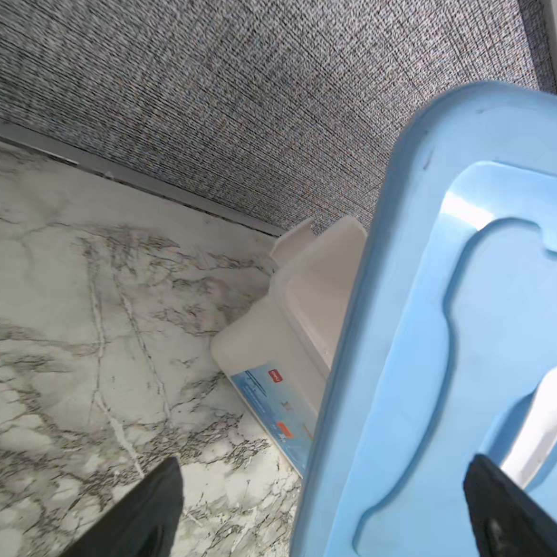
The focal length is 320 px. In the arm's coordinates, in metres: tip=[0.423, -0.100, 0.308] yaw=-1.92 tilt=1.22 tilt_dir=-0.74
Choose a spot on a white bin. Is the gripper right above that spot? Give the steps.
White bin: pixel (269, 371)
Spot straight below the gripper: (63, 506)
Offset right in the picture ≈ 0.129 m
Offset up in the picture ≈ 0.118 m
Picture right, in the arm's axes = (cos(yaw), sin(yaw)) = (cos(-1.92), sin(-1.92)) = (-0.342, -0.940)
Picture up, in the arm's axes = (-sin(yaw), cos(yaw)) = (0.940, -0.342)
Move = offset right × picture right + offset up × picture up = 0.129 × (-0.342, -0.940) + 0.118 × (0.940, -0.342) = (0.067, -0.162) m
Goal = tip + move = (0.423, -0.100) + (0.067, -0.162) = (0.490, -0.262) m
Length of the move = √(0.067² + (-0.162)²) = 0.175 m
Lined up (within 0.02 m)? 0.175 ≥ 0.02, so no
